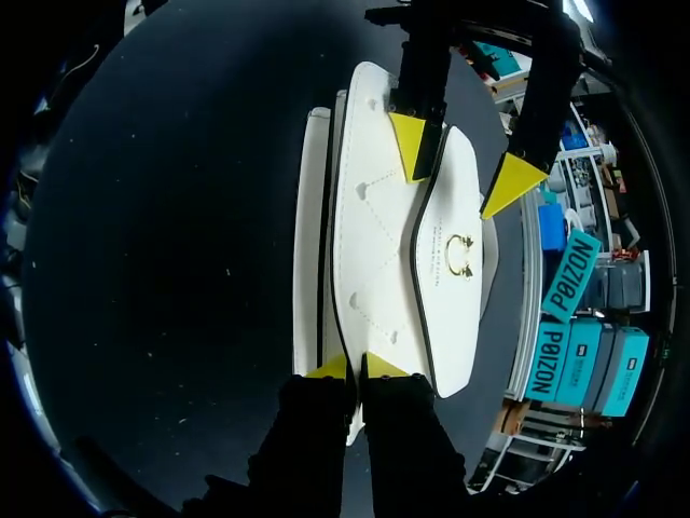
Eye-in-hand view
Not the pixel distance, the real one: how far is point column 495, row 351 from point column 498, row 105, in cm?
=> 360.9
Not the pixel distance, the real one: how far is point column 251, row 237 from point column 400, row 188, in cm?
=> 8.1
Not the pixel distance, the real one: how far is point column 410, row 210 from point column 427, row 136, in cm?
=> 4.2
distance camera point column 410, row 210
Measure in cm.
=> 11.7
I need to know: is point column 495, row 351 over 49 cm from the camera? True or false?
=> false
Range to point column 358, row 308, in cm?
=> 10.0
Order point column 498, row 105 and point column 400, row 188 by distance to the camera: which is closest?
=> point column 400, row 188
